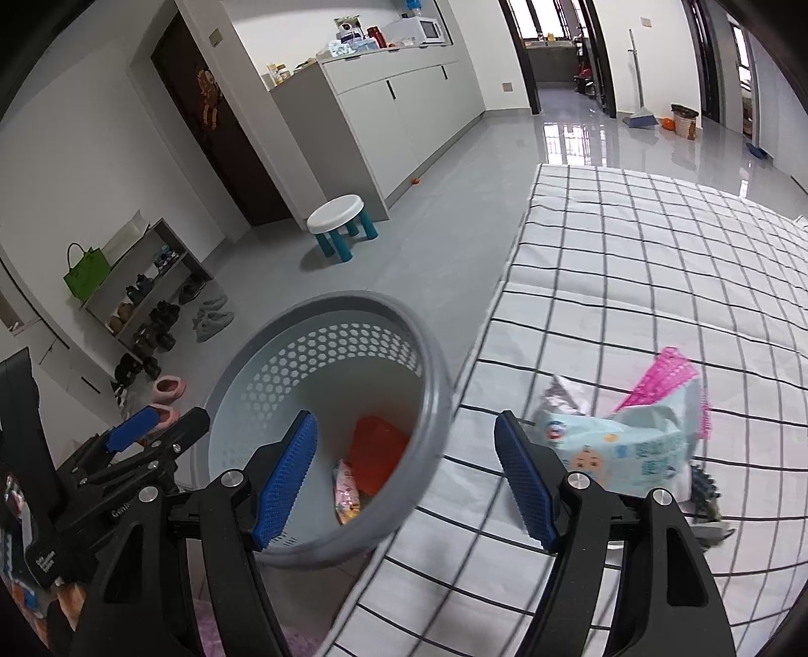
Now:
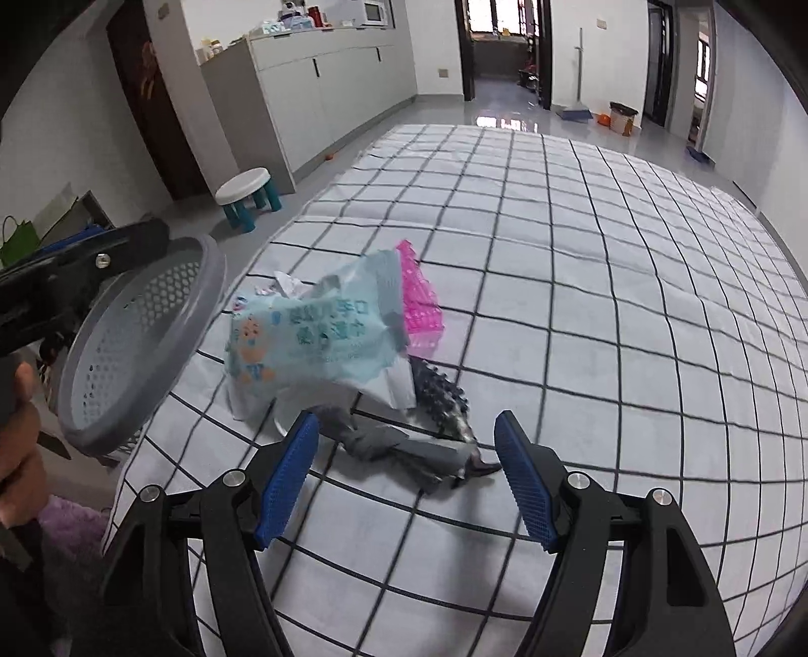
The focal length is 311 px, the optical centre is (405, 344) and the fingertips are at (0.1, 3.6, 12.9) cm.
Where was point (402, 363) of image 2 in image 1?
[687, 468]
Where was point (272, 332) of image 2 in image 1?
[615, 464]
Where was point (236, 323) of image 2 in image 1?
[563, 453]
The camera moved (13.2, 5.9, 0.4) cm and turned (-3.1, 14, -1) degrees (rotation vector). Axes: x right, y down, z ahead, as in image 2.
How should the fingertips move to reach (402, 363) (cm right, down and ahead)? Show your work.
In image 1: (687, 468)
Lens distortion: too large to triangulate
Depth by eye ≈ 14.9 cm
Right of the camera = (x - centre x) × depth / focal length = (402 - 405) × 14.9 / 311 = -0.1 cm
Down from the camera = (y - centre y) × depth / focal length = (363 - 344) × 14.9 / 311 = 0.9 cm
Offset = (right, down, depth) - fingertips = (-0.1, 0.9, 14.9) - (0.1, 3.6, 12.9) = (-0.2, -2.7, 2.0) cm
Would the fingertips close on that exact spot? no
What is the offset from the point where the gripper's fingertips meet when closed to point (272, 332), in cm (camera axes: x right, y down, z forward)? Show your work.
In image 1: (615, 464)
Lens distortion: too large to triangulate
Depth by eye ≈ 13.7 cm
Right of the camera ≈ -6.3 cm
Down from the camera ≈ -0.6 cm
Offset = (right, down, depth) - fingertips = (-6.3, -0.6, 13.7) - (0.1, 3.6, 12.9) = (-6.4, -4.2, 0.8) cm
Would the fingertips close on that exact spot? no
